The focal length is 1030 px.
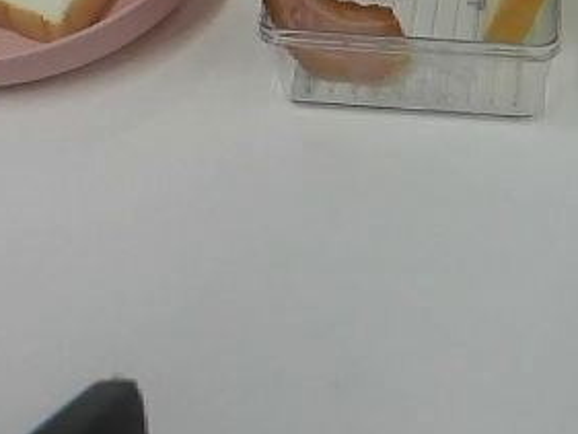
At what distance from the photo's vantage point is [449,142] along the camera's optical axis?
1.512 feet

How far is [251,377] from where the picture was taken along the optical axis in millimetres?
400

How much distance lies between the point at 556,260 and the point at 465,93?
0.092 m

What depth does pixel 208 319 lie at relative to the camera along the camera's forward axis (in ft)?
1.374

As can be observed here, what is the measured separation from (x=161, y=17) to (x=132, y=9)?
0.024 meters

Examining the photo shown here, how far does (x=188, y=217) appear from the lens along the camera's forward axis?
0.452m

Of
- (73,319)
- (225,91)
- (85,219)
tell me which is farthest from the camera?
(225,91)

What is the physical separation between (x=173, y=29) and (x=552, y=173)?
20.7 centimetres

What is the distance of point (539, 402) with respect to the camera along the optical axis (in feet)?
1.238

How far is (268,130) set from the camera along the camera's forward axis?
1.568 feet

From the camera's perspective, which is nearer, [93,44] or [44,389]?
[44,389]

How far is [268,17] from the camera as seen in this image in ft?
1.505

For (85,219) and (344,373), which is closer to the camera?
(344,373)

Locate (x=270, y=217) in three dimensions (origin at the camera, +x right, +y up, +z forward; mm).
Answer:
(-8, 0, 447)

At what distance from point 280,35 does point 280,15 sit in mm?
11

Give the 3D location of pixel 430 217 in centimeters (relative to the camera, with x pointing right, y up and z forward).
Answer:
(6.0, 0.0, 43.6)

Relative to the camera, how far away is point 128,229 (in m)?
0.452

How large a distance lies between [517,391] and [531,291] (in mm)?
46

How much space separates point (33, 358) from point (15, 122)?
5.13 inches

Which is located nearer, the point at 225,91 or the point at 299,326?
the point at 299,326

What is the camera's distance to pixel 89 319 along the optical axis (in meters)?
0.426

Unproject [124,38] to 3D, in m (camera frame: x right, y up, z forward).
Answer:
(-0.078, 0.086, 0.506)

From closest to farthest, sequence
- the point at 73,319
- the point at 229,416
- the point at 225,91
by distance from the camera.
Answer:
the point at 229,416 → the point at 73,319 → the point at 225,91
